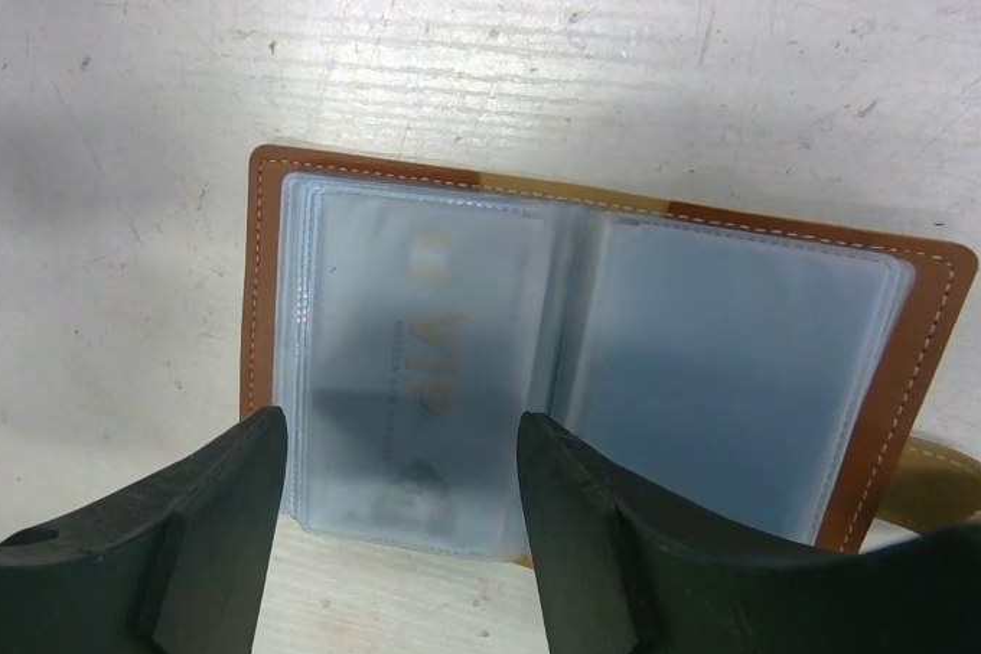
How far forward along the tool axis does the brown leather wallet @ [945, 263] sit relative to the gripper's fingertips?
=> 1.6 cm.
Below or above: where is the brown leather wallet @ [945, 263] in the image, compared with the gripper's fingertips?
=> Above.
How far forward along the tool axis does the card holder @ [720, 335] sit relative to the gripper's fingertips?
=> 0.7 cm.
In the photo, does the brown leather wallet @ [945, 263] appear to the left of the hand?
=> No.
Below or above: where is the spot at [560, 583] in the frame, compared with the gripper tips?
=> Below.
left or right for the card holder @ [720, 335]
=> Right.
